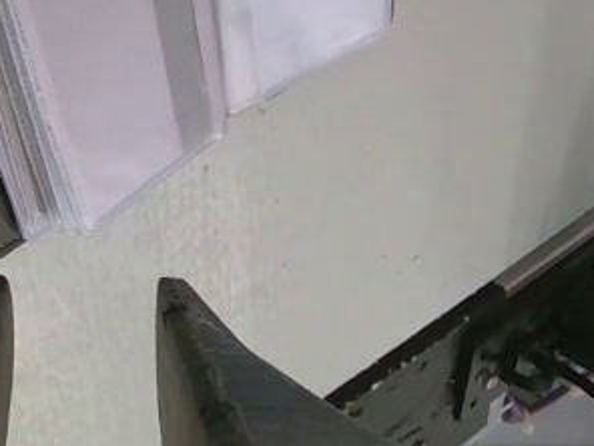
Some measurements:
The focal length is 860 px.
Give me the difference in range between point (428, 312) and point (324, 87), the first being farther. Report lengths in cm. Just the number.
14.9
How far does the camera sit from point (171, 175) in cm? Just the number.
27.2
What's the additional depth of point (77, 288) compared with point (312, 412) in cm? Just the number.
17.4
